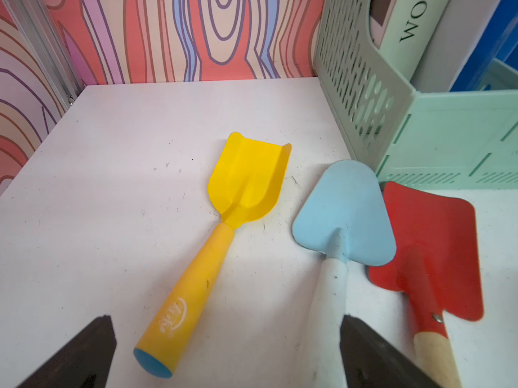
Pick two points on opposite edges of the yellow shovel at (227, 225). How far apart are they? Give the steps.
Actual span ≈ 19.8 cm
Edges: (160, 377), (264, 142)
Span in pixels = √((264 − 160)² + (377 − 142)²) = 257 px
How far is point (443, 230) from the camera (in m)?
0.190
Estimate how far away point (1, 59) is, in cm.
31.3
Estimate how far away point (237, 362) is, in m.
0.151
